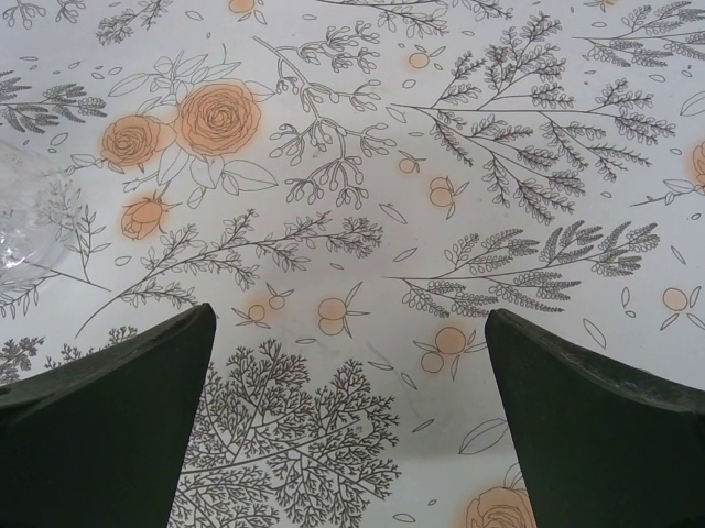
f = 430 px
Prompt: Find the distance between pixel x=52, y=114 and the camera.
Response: About 20.3 centimeters

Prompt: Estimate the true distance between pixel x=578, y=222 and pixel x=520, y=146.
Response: About 4.1 centimeters

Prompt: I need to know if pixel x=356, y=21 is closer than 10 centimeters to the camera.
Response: No

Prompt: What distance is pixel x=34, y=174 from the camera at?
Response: About 19.5 centimeters

